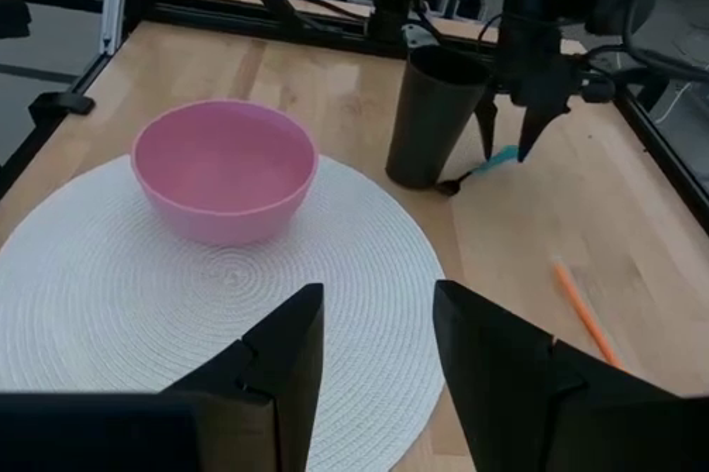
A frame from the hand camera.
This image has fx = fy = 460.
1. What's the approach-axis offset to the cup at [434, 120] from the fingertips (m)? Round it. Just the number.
0.33
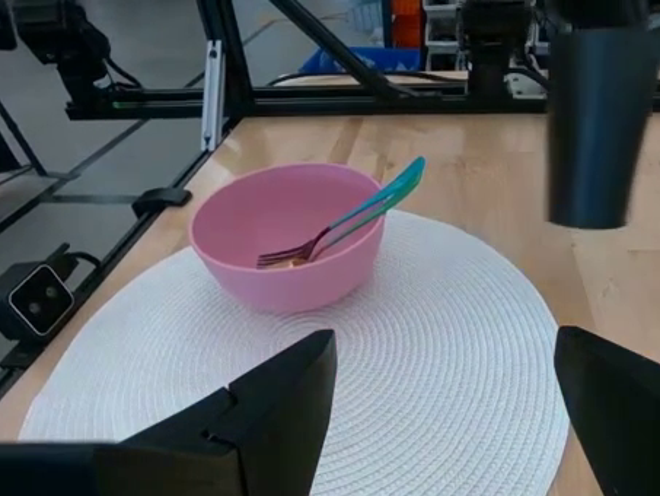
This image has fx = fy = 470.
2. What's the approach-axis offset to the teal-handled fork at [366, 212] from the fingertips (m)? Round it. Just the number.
0.26
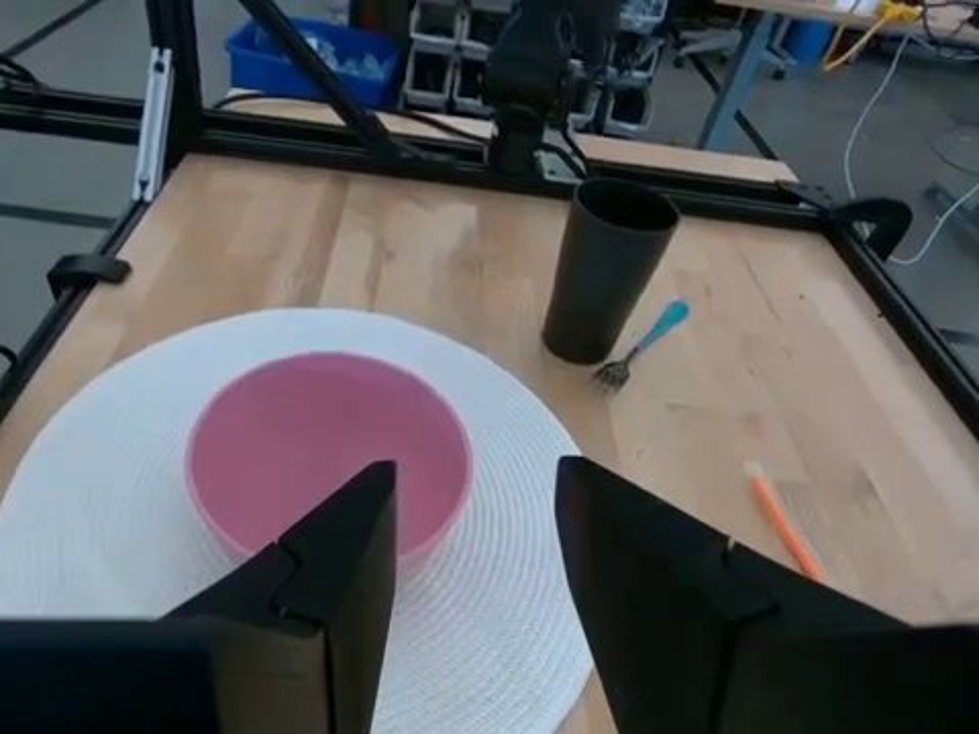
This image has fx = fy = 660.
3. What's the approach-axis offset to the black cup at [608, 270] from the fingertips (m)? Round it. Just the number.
0.37
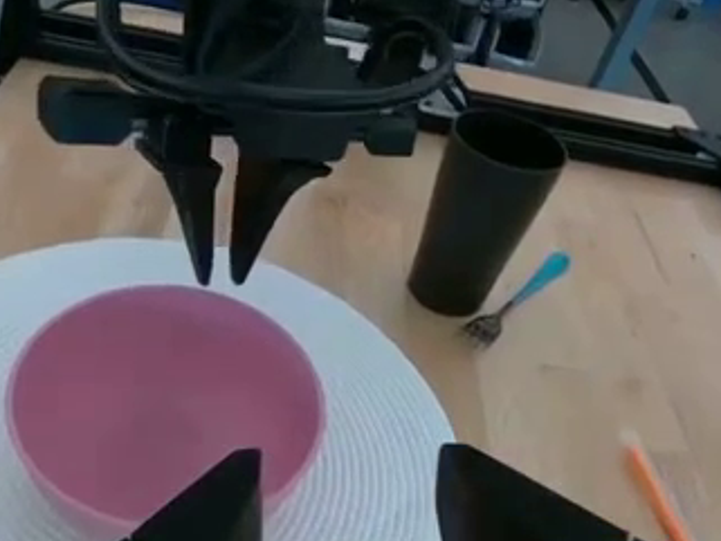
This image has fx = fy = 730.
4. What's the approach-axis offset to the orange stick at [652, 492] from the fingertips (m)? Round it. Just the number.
0.29
